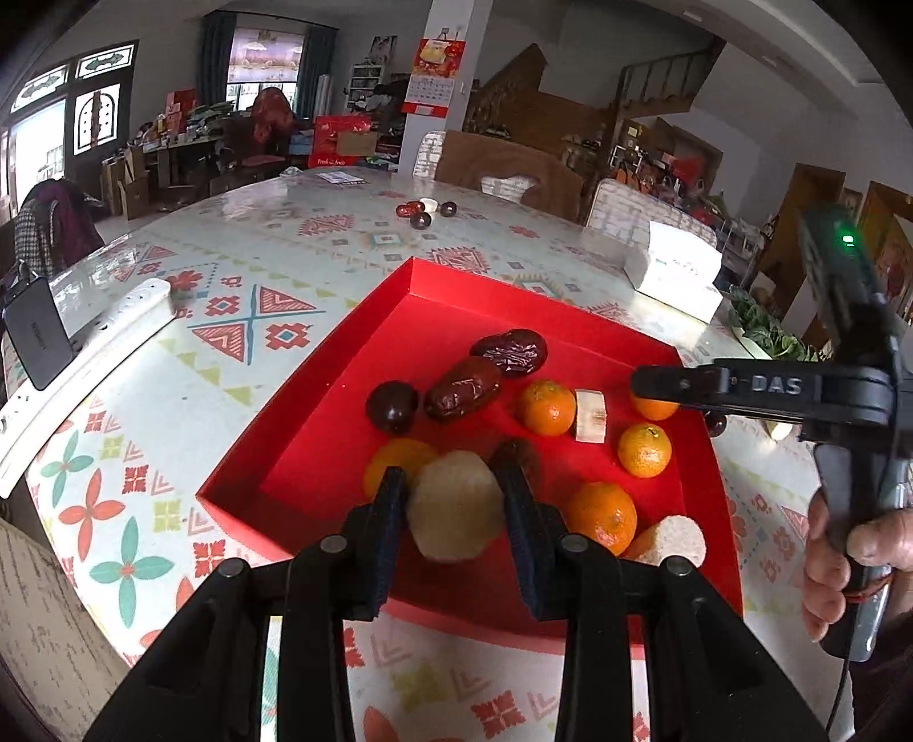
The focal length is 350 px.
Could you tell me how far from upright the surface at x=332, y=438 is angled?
90°
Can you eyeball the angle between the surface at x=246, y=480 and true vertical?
3°
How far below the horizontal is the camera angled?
40°
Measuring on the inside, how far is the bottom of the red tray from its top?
3.0 cm
